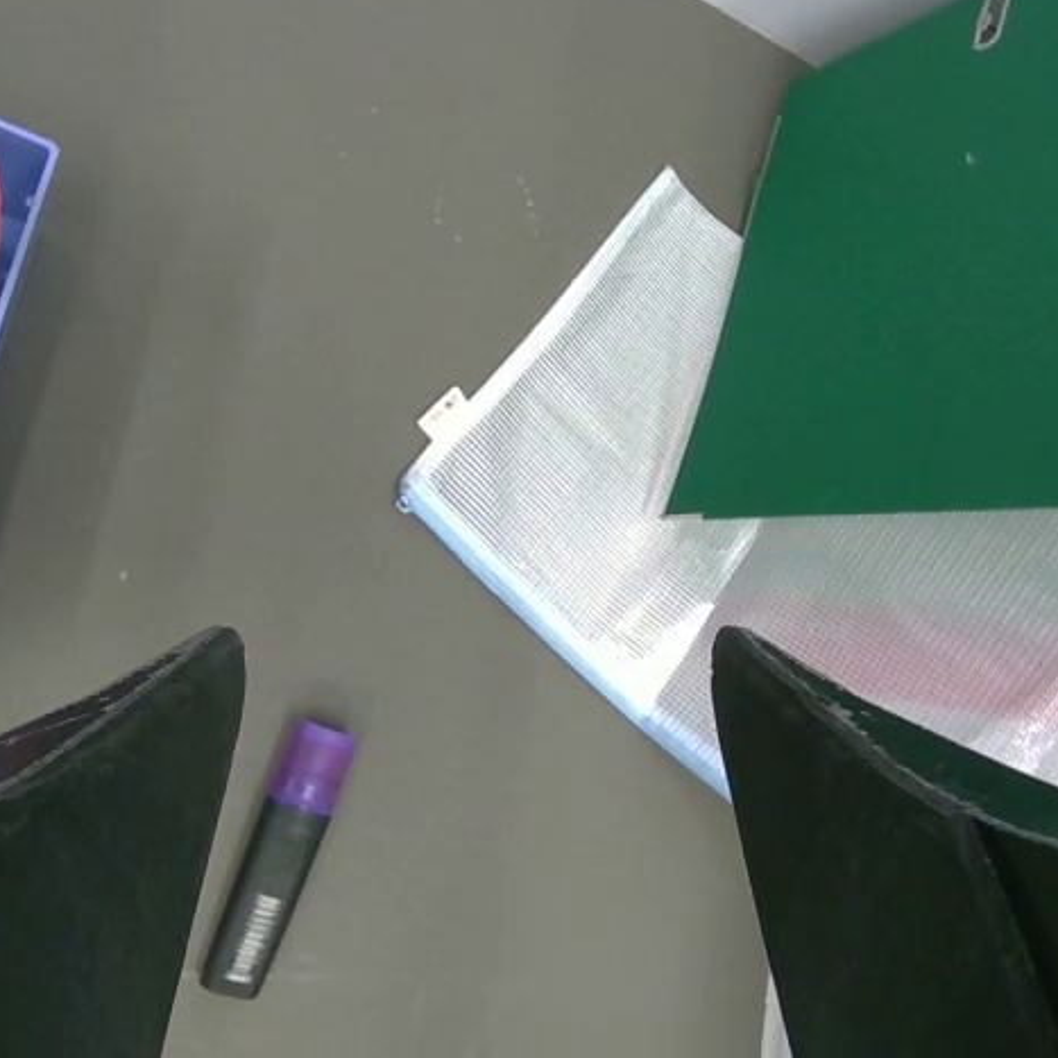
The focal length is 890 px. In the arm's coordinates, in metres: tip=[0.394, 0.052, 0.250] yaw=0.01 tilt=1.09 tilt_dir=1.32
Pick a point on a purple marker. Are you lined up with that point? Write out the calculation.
Purple marker: pixel (304, 791)
Going straight down, the gripper lands at: (228, 651)
Offset right in the image ~ 0.028 m
Offset up in the image ~ -0.054 m
Image right, in the arm's axes = (cos(yaw), sin(yaw)) = (cos(0.01), sin(0.01)) = (1.000, 0.010)
Image up, in the arm's axes = (-sin(yaw), cos(yaw)) = (-0.010, 1.000)
Move = offset right * image right + offset up * image up = 0.028 * (1.000, 0.010) + (-0.054) * (-0.010, 1.000) = (0.029, -0.054) m
New position = tip + move = (0.394, 0.052) + (0.029, -0.054) = (0.423, -0.002) m
Length of the move = sqrt(0.029**2 + (-0.054)**2) = 0.061 m
Lined up (within 0.02 m)? 0.061 >= 0.02, so no
